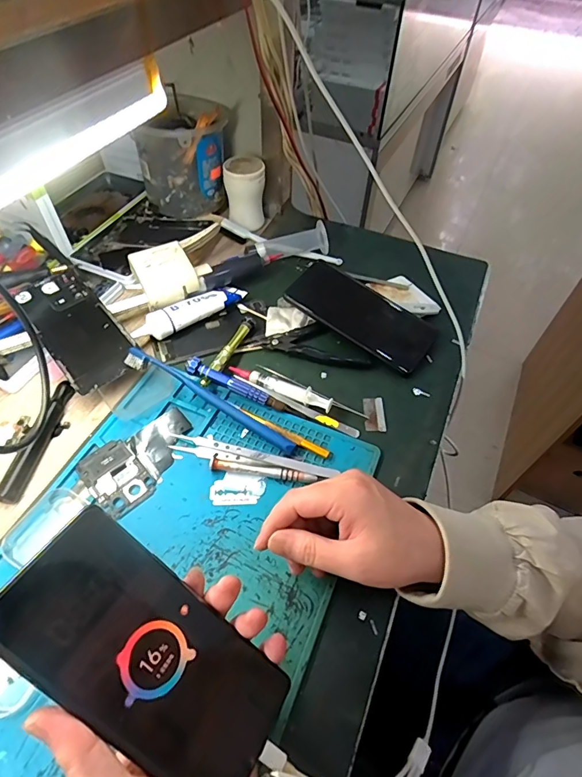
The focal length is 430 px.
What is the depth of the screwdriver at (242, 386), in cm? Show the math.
Edges: (186, 362), (288, 412)
True size parallel to the image plane ≈ 11.0 cm
Apparent size = √((288 - 186)² + (412 - 362)²) = 114 px
Distance from the camera = focal length × true size / apparent size = 430 × 11.0 / 114 = 41.5 cm
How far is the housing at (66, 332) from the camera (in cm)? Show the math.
Edges: (40, 279), (116, 380)
True size parallel to the image plane ≈ 13.2 cm
Apparent size = √((116 - 40)² + (380 - 279)²) = 126 px
Distance from the camera = focal length × true size / apparent size = 430 × 13.2 / 126 = 45.0 cm
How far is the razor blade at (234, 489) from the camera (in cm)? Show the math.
Edges: (209, 488), (266, 488)
True size parallel to the image plane ≈ 4.9 cm
Apparent size = 266 - 209 = 57 px
Distance from the camera = focal length × true size / apparent size = 430 × 4.9 / 57 = 37.0 cm
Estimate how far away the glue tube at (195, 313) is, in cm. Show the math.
Edges: (136, 336), (235, 288)
True size parallel to the image plane ≈ 12.5 cm
Apparent size = √((235 - 136)² + (336 - 288)²) = 110 px
Distance from the camera = focal length × true size / apparent size = 430 × 12.5 / 110 = 48.9 cm
